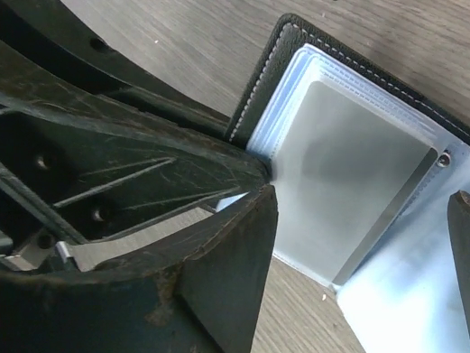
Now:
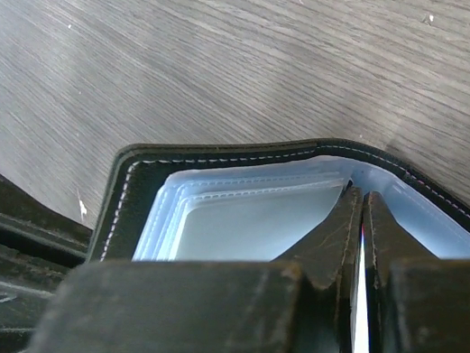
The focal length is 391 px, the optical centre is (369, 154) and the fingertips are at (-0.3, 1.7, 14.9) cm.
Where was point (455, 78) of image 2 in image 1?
out of view
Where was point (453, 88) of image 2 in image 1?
out of view
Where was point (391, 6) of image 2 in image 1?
[450, 57]
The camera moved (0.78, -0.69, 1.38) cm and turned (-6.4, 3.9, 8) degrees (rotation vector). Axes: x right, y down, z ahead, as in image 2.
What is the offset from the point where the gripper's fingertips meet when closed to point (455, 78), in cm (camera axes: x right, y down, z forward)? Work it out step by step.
In image 1: out of view, so can't triangulate
Estimated depth ≈ 14.0 cm
Right of the camera = (x - centre x) · depth / focal length = (455 - 369) · 14.0 / 391 = 3.1 cm
Down from the camera = (y - centre y) · depth / focal length = (78 - 154) · 14.0 / 391 = -2.7 cm
From the fingertips = (right, down, depth) - fingertips = (3.1, -2.7, 14.0) - (-0.3, 1.7, 14.9) = (3.4, -4.4, -0.9) cm
Would the fingertips close on that exact spot? no
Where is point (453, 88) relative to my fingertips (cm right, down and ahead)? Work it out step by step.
In image 1: out of view, so can't triangulate
Estimated depth ≈ 14.0 cm
Right of the camera = (x - centre x) · depth / focal length = (453 - 369) · 14.0 / 391 = 3.0 cm
Down from the camera = (y - centre y) · depth / focal length = (88 - 154) · 14.0 / 391 = -2.4 cm
From the fingertips = (right, down, depth) - fingertips = (3.0, -2.4, 14.0) - (-0.3, 1.7, 14.9) = (3.3, -4.1, -0.9) cm
Would the fingertips close on that exact spot? no
